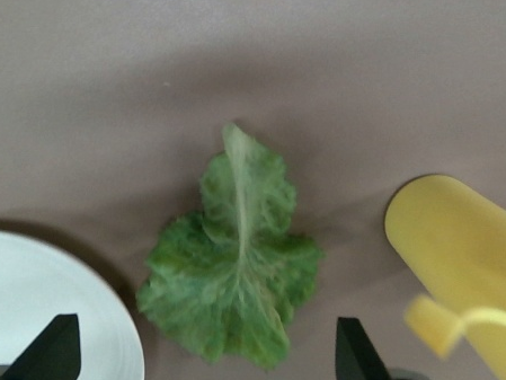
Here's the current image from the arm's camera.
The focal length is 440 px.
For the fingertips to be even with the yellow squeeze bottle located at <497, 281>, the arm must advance 2.4 cm.
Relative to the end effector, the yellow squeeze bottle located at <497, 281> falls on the right.
